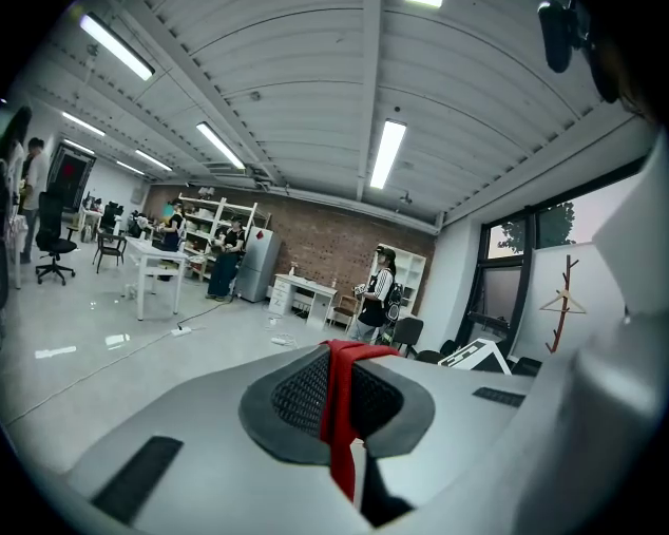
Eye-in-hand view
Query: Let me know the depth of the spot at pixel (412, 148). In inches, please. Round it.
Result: 61
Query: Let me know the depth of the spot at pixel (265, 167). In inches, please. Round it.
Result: 102
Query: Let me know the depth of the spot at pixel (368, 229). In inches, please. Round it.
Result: 126
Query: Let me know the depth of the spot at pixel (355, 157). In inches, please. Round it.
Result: 83
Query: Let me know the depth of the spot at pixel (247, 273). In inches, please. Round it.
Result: 110
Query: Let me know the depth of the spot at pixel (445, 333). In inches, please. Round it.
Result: 76
